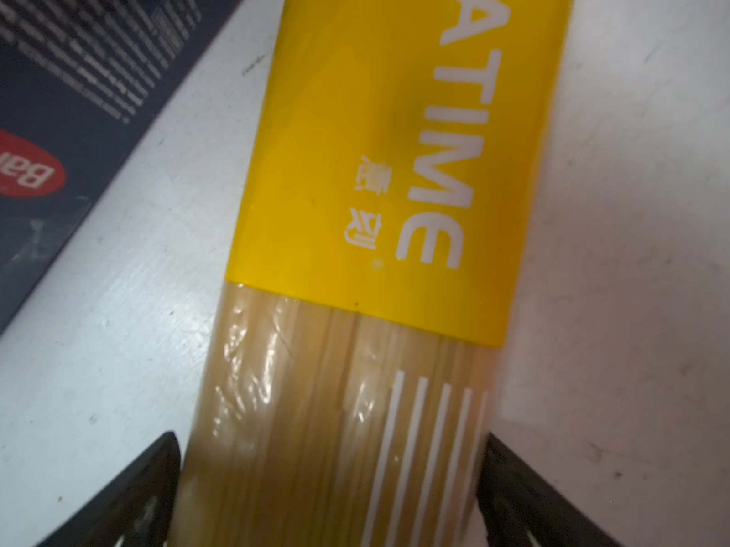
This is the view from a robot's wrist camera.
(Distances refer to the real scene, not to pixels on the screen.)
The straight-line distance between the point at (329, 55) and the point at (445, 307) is 6.9cm.
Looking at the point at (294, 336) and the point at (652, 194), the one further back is the point at (652, 194).
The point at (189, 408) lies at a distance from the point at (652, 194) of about 16.4cm.
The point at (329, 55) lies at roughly 8.2cm from the camera.
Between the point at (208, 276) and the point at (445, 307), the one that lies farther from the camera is the point at (208, 276).
